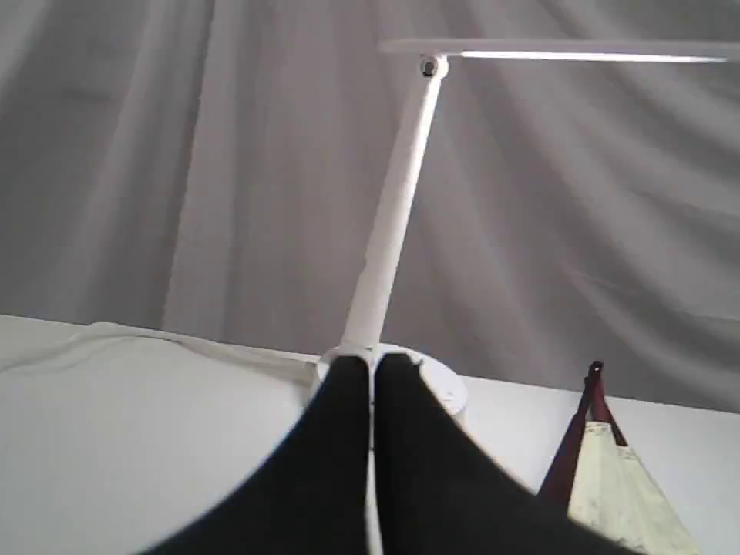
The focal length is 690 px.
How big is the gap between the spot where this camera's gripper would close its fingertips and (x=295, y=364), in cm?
60.0

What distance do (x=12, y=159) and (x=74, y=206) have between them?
0.149 m

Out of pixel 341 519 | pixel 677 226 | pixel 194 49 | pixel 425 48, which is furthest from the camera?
pixel 677 226

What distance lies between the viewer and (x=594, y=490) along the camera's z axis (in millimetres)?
596

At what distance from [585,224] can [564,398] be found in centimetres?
90.7

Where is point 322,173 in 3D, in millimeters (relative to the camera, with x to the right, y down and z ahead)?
(-98, -215, 1418)

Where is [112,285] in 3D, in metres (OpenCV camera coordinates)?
(-0.532, 0.016, 1.436)

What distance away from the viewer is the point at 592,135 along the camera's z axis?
1525 millimetres

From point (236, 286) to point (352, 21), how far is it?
1.931ft

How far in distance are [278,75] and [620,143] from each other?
2.504ft

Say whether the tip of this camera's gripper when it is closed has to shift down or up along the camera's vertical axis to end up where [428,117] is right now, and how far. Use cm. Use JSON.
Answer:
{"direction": "up", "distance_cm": 15.8}

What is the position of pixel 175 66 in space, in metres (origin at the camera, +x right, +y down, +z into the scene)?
(-0.377, -0.409, 1.325)

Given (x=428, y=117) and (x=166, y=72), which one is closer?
(x=428, y=117)

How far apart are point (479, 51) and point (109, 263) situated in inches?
42.91

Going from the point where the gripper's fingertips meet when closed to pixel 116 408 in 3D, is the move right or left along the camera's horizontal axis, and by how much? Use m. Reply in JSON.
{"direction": "left", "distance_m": 0.213}

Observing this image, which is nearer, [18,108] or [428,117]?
[428,117]

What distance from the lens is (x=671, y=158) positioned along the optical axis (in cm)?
155.3

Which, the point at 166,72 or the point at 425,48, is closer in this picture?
the point at 425,48

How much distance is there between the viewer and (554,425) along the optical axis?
2.270ft

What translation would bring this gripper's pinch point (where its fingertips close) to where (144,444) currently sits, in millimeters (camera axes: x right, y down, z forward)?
(-176, 107, 428)

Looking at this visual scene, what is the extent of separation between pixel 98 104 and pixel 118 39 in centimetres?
13.2

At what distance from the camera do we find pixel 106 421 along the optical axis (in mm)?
570

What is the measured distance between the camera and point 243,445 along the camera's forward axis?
0.570 meters

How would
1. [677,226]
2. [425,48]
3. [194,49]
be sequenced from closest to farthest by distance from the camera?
[425,48]
[194,49]
[677,226]

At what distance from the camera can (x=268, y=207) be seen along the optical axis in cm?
142.7

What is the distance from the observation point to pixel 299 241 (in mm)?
1453

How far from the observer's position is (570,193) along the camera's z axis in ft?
5.098
